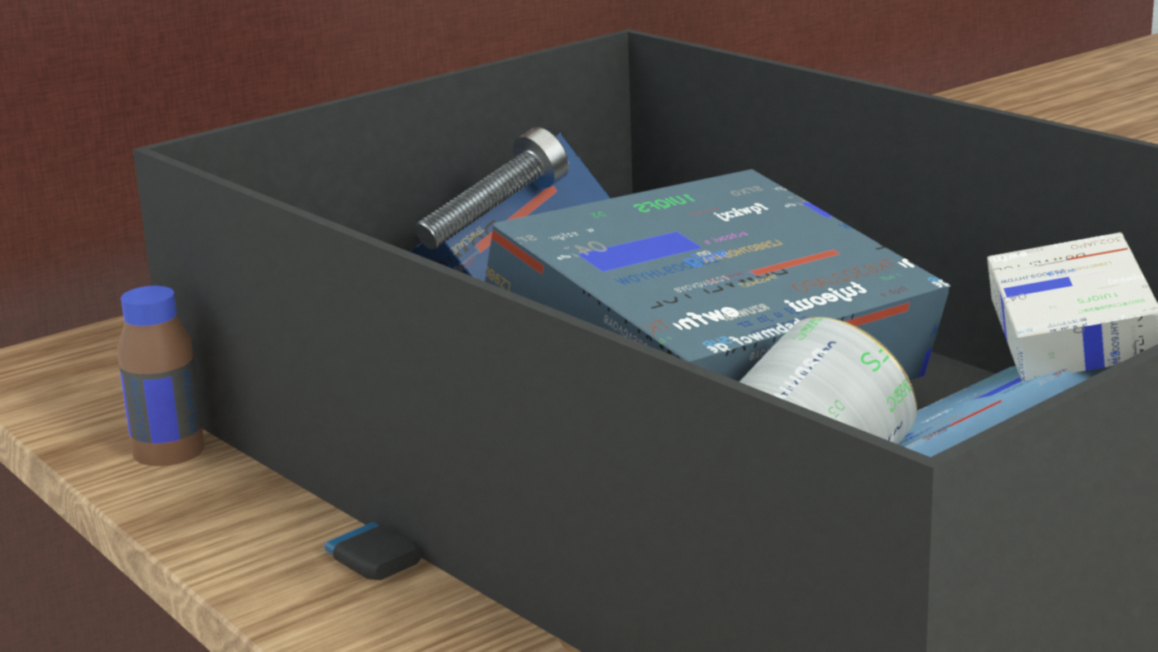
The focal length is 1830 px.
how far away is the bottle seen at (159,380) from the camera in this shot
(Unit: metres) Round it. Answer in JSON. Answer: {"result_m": 1.06}
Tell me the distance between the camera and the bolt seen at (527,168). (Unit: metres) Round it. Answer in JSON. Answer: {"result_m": 1.17}
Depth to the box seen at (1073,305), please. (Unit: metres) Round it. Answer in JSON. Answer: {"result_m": 0.92}
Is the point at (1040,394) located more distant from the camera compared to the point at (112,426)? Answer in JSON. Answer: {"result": false}
